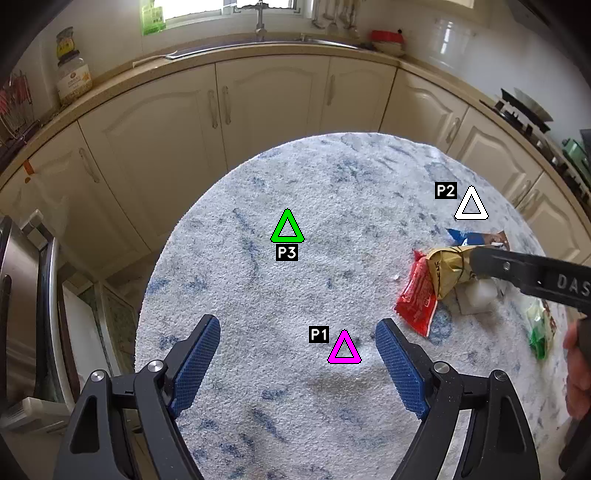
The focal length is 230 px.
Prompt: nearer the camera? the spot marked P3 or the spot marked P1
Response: the spot marked P1

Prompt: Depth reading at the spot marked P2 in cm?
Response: about 24.0 centimetres

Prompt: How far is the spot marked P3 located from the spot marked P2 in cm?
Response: about 25.7 centimetres

